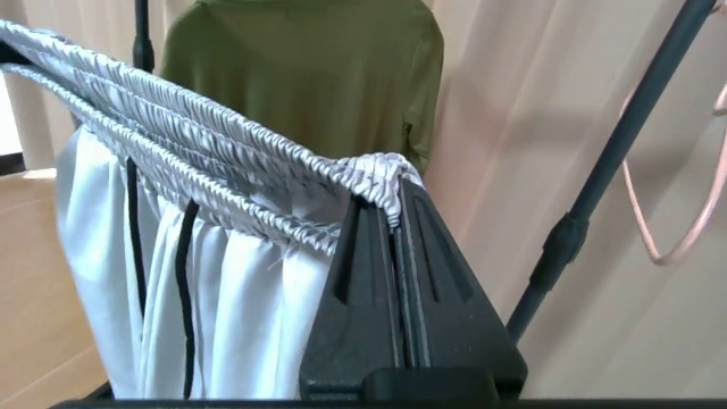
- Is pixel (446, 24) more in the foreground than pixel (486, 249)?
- Yes
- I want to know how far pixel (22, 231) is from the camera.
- The depth is 1239 millimeters.
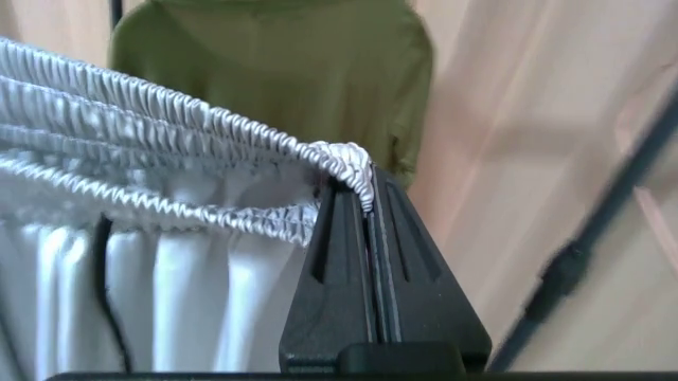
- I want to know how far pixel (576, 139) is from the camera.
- The depth is 483 millimeters.
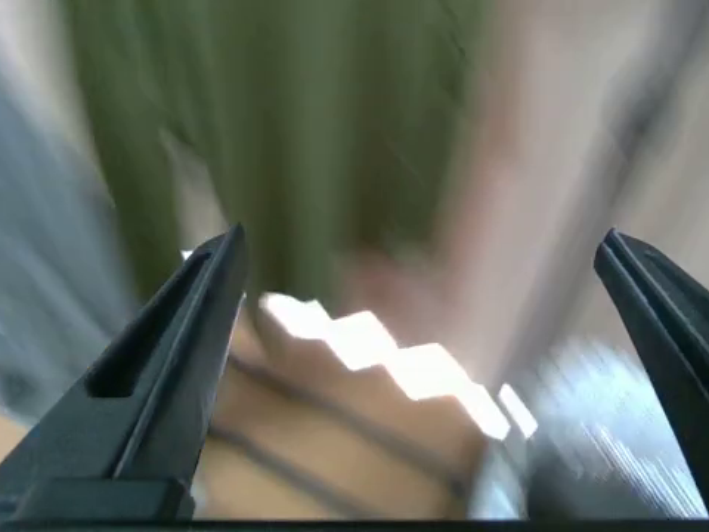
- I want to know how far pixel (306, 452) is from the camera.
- The depth is 921 millimeters.
